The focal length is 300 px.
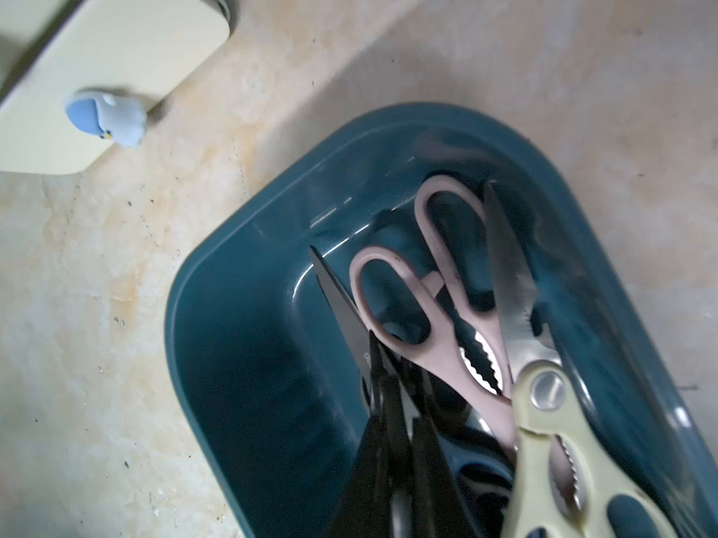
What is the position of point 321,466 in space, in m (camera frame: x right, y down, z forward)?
(-0.019, 0.099, 0.168)

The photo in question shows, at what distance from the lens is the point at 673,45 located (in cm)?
9.8

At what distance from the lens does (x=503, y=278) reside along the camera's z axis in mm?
123

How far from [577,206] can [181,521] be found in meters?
0.355

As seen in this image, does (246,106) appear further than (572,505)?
Yes

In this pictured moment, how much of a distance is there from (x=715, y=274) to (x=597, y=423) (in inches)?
3.01

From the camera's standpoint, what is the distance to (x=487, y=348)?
13.3cm

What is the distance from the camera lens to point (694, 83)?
0.097 m

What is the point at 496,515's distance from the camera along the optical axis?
133mm

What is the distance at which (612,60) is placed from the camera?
10.7cm

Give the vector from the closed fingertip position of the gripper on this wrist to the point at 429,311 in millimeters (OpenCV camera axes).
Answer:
(21, -31, 43)

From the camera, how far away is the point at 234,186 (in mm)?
193

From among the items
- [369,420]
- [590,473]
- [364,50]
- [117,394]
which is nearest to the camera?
[369,420]

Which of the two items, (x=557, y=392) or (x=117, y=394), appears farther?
(x=117, y=394)

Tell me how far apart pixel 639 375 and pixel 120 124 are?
25.2cm

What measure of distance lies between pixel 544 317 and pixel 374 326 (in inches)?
3.11

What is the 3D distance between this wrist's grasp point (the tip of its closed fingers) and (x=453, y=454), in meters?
0.058

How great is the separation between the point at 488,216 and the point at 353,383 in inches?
4.49

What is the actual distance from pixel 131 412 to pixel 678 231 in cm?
37.7

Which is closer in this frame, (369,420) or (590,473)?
(369,420)

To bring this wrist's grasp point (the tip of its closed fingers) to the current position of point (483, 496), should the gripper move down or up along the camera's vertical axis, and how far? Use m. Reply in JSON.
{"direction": "down", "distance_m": 0.048}

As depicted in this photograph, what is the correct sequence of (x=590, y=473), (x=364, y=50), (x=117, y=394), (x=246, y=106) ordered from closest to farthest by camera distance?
(x=590, y=473) → (x=364, y=50) → (x=246, y=106) → (x=117, y=394)

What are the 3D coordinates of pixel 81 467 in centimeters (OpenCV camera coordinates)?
(-25.7, 17.4, 32.1)

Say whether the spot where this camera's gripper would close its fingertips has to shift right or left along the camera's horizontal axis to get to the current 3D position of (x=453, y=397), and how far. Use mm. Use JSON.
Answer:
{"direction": "right", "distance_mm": 35}

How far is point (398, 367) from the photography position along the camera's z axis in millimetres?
149

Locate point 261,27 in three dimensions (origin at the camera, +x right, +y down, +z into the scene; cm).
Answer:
(-5.1, -12.1, 16.7)

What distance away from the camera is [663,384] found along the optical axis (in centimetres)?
6.8
